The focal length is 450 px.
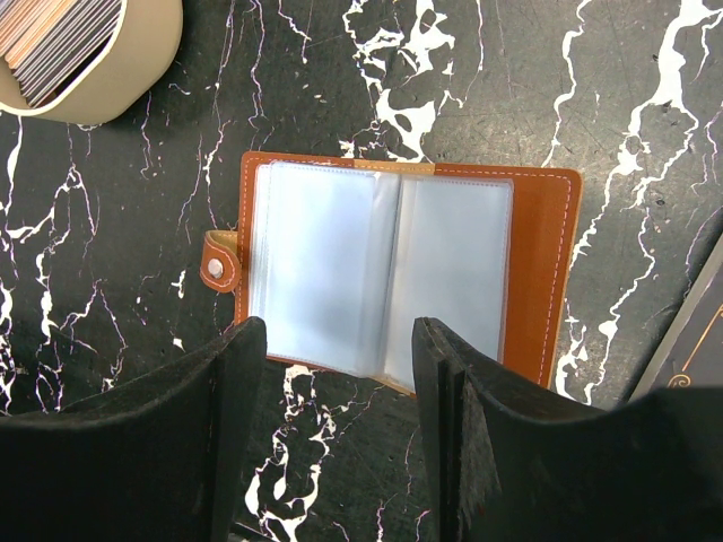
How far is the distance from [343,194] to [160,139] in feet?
0.36

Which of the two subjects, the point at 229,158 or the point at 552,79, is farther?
the point at 229,158

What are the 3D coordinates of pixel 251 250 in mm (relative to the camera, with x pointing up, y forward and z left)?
(12, 221, 55)

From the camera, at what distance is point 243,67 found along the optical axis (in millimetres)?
215

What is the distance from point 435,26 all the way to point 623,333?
0.505 ft

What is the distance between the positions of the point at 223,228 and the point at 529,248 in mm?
152

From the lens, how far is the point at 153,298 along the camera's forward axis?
25.1 centimetres

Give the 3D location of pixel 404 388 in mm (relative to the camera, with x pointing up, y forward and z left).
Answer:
(-52, 205, -20)

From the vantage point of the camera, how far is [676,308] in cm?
18.1

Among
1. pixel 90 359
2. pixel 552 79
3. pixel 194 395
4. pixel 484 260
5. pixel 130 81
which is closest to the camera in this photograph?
pixel 194 395

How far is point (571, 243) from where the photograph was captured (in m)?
0.15

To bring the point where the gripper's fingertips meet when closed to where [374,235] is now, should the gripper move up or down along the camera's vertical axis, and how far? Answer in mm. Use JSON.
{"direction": "up", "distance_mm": 34}

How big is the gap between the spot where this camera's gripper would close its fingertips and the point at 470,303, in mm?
53

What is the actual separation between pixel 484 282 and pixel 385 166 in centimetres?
7.4

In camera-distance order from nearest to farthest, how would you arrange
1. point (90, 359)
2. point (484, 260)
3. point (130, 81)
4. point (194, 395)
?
point (194, 395) → point (484, 260) → point (130, 81) → point (90, 359)

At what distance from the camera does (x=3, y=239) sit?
275mm

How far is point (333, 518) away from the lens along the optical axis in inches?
9.51

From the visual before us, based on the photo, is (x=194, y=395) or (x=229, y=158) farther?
(x=229, y=158)

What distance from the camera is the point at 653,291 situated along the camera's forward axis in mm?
182

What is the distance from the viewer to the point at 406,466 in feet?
0.74

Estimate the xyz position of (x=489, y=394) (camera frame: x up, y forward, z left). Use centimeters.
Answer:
(-2.2, 8.0, -2.3)

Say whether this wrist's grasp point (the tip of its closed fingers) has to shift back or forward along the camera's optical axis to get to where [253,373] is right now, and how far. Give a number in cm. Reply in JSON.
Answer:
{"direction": "back", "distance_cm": 2.2}

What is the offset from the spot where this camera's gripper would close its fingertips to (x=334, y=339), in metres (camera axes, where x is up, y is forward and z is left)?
(-0.013, 0.059, 0.005)

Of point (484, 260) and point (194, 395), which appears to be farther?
point (484, 260)

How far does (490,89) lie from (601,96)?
0.04 m

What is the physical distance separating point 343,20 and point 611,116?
12.2 centimetres

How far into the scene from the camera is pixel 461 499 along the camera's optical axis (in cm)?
8.7
